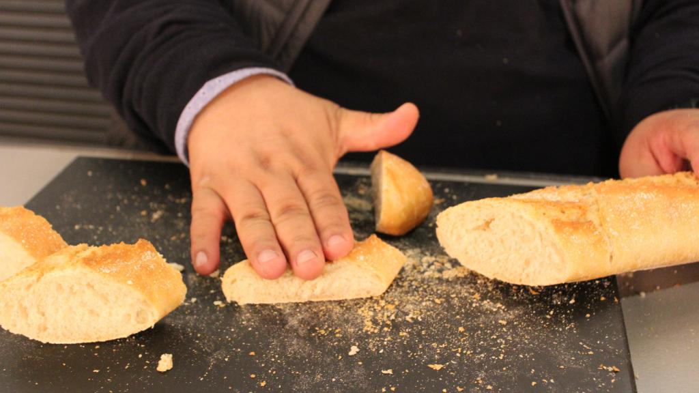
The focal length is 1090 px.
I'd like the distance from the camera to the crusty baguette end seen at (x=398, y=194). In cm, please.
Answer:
It's about 74.3 centimetres away.
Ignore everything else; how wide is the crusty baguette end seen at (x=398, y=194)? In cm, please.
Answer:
Close to 4.1 centimetres.
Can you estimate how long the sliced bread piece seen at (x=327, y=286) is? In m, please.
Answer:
Best guess, 0.116 metres.
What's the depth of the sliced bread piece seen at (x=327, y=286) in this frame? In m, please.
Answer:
0.687 metres.
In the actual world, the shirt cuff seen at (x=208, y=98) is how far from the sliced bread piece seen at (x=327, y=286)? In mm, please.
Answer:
Around 182 millimetres, point to point.
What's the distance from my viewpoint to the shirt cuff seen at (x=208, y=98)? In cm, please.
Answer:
Close to 78.2 centimetres.
